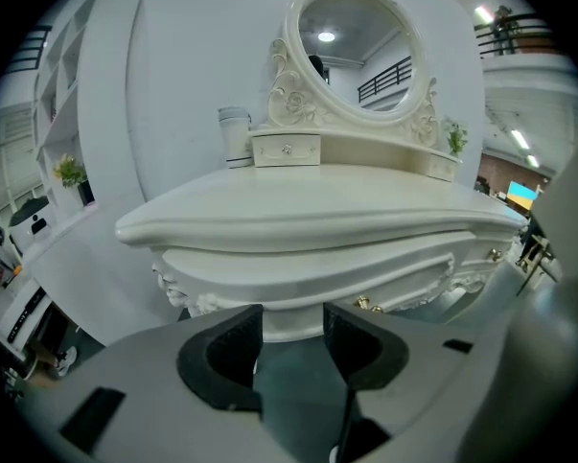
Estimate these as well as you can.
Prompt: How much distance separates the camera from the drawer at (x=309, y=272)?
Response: 99 millimetres

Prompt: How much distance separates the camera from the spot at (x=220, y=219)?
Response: 99 millimetres

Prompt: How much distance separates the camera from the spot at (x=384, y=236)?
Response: 107 millimetres

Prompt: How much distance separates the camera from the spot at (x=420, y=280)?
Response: 114 millimetres

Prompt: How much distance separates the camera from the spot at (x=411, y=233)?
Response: 108 millimetres

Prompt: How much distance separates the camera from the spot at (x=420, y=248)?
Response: 104 millimetres

